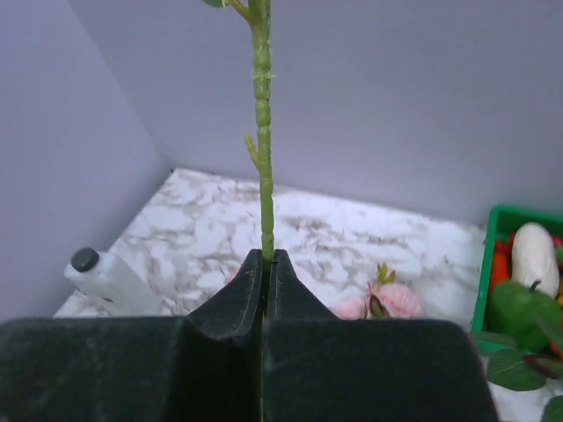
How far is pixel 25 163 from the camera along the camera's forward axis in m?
0.590

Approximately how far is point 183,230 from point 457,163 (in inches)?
21.22

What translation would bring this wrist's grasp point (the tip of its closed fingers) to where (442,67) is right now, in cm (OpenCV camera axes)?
(20.9, -20.6, 28.8)

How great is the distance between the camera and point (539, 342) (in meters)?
0.420

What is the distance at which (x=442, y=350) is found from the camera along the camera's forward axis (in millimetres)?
32

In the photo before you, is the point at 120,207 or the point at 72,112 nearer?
the point at 72,112

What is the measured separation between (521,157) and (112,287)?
2.047ft

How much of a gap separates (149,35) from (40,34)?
0.582 feet

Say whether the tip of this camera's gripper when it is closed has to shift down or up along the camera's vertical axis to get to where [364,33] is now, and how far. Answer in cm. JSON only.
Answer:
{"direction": "up", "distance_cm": 25.1}

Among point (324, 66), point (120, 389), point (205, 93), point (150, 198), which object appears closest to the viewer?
point (120, 389)

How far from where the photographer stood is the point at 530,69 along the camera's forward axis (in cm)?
39.9

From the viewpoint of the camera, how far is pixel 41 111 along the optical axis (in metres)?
0.597

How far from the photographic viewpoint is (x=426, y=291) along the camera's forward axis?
0.552 meters

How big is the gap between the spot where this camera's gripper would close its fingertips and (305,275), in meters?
0.473

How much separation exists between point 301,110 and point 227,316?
21.43 inches

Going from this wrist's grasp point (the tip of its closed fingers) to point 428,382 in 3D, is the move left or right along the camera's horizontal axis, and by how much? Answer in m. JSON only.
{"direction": "right", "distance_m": 0.019}

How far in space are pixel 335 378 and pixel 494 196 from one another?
631 mm

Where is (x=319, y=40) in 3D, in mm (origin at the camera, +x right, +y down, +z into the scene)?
(50, -238, 476)

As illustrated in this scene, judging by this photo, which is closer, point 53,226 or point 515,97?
point 515,97

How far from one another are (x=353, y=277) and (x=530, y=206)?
306mm

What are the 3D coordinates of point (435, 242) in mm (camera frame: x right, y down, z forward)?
(269, 52, 609)

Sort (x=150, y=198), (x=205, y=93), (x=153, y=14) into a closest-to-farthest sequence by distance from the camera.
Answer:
1. (x=153, y=14)
2. (x=205, y=93)
3. (x=150, y=198)

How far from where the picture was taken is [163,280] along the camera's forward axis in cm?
66.3

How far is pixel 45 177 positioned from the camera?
625 millimetres

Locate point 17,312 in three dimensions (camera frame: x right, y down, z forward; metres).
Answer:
(-0.490, 0.183, 0.626)

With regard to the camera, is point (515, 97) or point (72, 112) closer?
point (515, 97)

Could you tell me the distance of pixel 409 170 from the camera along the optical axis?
59.4 cm
